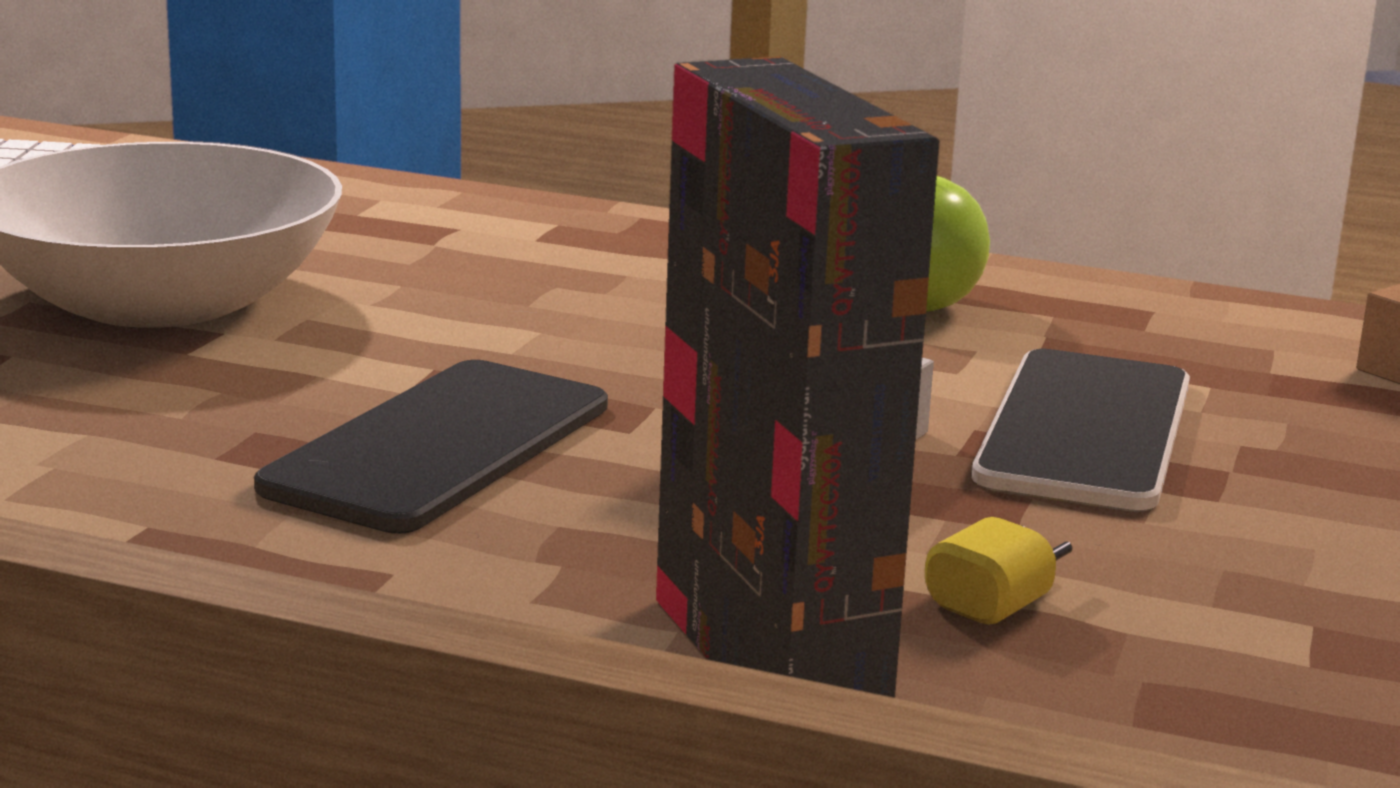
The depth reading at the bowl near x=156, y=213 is 1070 mm.
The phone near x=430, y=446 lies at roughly 849 mm from the camera.
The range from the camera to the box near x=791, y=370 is 627 mm.
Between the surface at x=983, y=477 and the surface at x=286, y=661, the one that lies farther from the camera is the surface at x=983, y=477.
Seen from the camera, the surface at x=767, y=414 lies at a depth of 646 mm.
